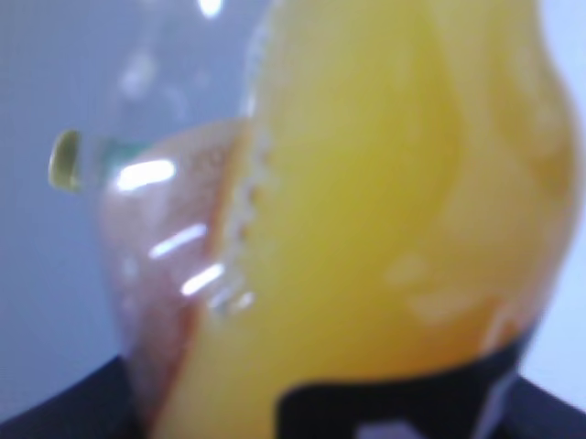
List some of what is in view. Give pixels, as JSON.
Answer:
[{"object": "juice bottle", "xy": [366, 220]}]

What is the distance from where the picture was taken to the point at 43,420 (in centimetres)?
6.4

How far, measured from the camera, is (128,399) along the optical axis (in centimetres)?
7.1

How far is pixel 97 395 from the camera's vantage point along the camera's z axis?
0.072 metres

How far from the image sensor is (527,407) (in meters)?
0.069

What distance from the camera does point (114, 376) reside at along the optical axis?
0.078m
